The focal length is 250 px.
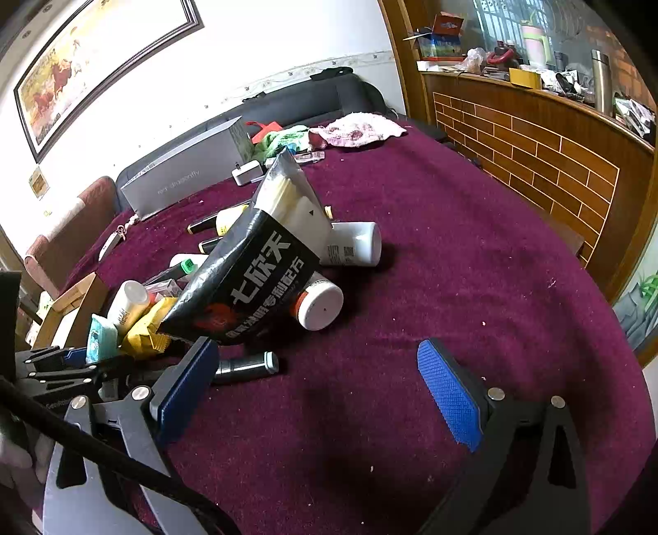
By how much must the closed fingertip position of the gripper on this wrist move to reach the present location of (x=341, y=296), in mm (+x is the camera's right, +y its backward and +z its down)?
(15, -32, -20)

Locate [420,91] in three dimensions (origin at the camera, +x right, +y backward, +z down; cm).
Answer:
(56.4, -104.1, -96.8)

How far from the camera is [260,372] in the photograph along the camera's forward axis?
5.88 inches

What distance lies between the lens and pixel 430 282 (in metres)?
0.168

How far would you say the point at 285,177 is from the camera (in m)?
0.134

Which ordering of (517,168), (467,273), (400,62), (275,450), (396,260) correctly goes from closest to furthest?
(275,450), (467,273), (396,260), (517,168), (400,62)

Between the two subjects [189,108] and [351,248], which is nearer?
[351,248]

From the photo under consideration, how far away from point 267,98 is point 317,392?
1.550 m

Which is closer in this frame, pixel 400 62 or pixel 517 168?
pixel 517 168

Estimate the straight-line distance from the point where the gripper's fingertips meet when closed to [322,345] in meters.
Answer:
0.032

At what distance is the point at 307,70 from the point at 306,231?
164.4 centimetres

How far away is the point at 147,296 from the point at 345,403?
7.65 inches

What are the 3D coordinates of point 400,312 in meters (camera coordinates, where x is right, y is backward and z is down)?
(0.055, -0.159, 0.028)

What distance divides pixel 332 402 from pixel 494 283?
5.32 inches

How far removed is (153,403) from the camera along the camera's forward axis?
0.060 meters

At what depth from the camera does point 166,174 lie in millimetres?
410

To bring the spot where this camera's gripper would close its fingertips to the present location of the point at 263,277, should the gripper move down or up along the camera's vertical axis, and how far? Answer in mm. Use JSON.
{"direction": "up", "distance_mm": 33}

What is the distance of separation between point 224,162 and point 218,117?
1.163 meters

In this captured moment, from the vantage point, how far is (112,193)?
53.33 inches

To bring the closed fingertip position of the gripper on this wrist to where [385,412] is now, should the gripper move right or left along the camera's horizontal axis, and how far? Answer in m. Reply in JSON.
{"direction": "right", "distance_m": 0.036}

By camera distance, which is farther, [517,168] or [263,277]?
[517,168]

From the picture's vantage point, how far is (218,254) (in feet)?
0.426

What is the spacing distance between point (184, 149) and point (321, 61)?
4.547 ft

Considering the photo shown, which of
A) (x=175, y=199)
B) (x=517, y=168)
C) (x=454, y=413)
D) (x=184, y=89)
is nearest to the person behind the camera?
(x=454, y=413)

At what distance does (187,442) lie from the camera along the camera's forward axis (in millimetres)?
125

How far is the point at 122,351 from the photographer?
0.575 feet

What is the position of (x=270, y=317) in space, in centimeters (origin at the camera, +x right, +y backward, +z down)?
(-2.8, -15.1, 2.9)
